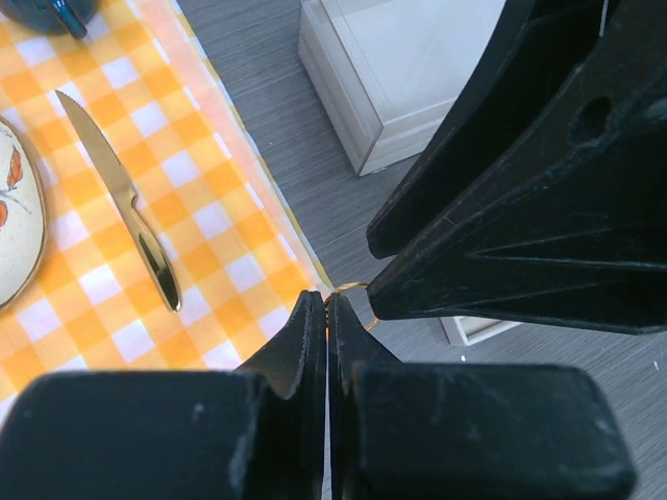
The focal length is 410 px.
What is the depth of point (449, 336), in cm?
34.7
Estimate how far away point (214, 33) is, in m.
0.38
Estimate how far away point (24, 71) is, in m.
0.34
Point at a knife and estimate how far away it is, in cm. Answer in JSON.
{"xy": [107, 164], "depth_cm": 33.9}
